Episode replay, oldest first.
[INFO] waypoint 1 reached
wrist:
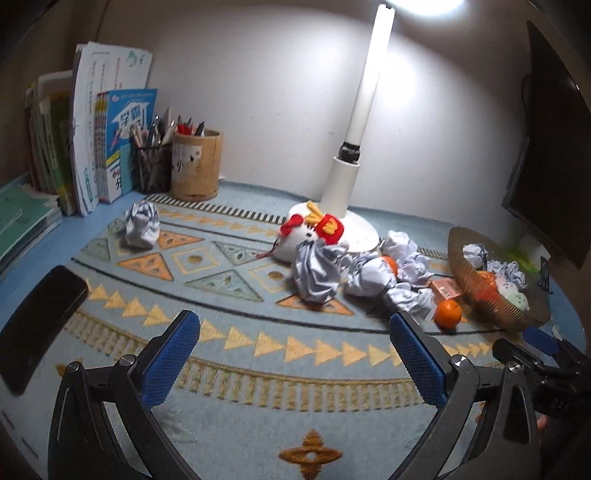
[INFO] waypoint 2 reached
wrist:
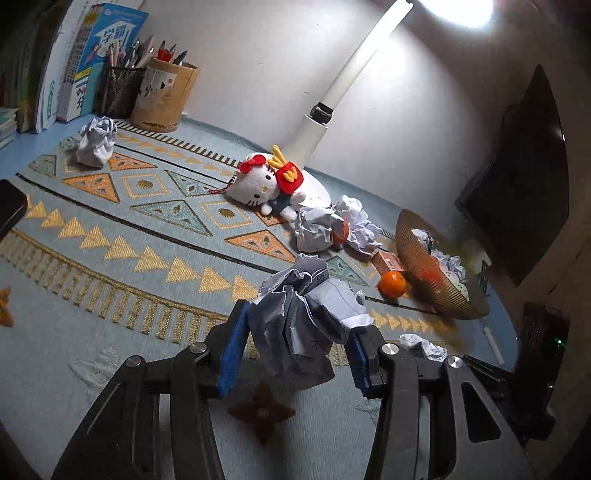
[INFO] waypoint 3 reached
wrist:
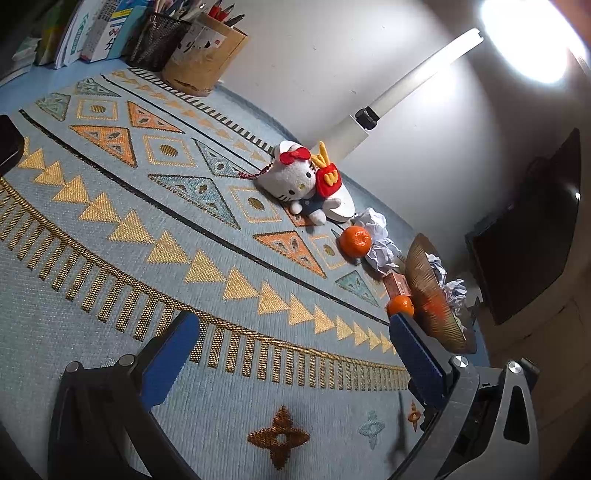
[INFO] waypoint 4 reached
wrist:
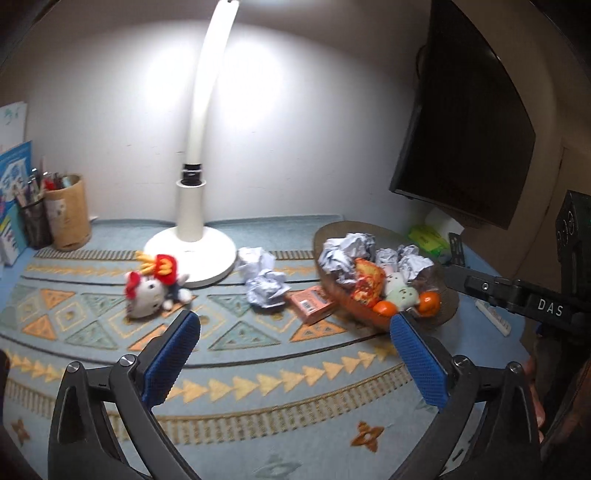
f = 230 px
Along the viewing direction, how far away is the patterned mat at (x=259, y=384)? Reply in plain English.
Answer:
Roughly 20.9 cm.
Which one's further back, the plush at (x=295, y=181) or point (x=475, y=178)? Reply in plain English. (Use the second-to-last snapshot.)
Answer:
Point (x=475, y=178), I'd say.
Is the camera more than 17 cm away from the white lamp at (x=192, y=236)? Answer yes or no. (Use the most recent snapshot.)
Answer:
Yes
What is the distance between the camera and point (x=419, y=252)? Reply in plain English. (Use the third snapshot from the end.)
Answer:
I'd say 29.8 cm.
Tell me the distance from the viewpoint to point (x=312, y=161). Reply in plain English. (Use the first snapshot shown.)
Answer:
Close to 41.9 cm.
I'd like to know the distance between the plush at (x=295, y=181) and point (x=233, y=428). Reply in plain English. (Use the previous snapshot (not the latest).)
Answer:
They're about 21.6 cm apart.
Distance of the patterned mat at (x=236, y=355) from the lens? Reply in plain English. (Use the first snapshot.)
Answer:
The camera is 17.2 cm from the patterned mat at (x=236, y=355).
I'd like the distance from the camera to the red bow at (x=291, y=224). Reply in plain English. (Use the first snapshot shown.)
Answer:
Its depth is about 27.0 cm.
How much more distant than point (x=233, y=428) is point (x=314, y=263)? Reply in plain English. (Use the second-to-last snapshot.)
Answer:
13.7 cm.
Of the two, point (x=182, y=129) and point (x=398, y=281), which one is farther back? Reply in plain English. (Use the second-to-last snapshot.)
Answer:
Point (x=398, y=281), I'd say.
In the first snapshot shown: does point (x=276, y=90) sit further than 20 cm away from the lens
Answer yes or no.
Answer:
Yes
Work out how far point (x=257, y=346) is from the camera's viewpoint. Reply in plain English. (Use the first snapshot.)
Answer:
That's 18.4 cm.
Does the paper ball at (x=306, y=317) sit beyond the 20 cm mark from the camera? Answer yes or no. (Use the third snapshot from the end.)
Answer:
No
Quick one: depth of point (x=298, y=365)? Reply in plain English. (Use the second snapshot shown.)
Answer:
Approximately 9.9 cm.
